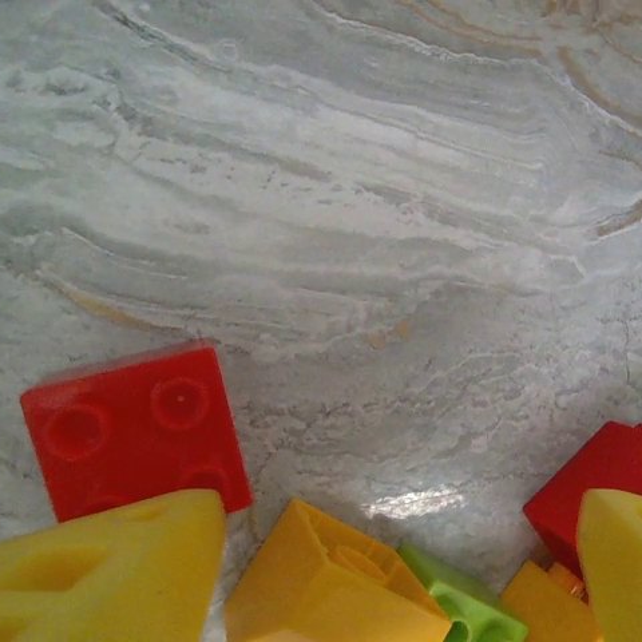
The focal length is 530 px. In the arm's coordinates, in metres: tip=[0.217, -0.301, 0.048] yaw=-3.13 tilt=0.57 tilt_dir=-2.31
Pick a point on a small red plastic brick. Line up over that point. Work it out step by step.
Small red plastic brick: pixel (125, 431)
Going straight down, the gripper lands at: (340, 463)
Offset right in the image: about -0.045 m
Offset up in the image: about 0.017 m
Image right, in the arm's axes = (cos(yaw), sin(yaw)) = (cos(-3.13), sin(-3.13)) = (-1.000, -0.012)
Image up, in the arm's axes = (-sin(yaw), cos(yaw)) = (0.012, -1.000)
Move = offset right * image right + offset up * image up = -0.045 * (-1.000, -0.012) + 0.017 * (0.012, -1.000) = (0.045, -0.016) m
Target = tip + move = (0.217, -0.301) + (0.045, -0.016) = (0.262, -0.317) m
Distance to move = sqrt(0.045^2 + (-0.016)^2) = 0.048 m
Lined up already (within 0.02 m)? 0.048 >= 0.02, so no
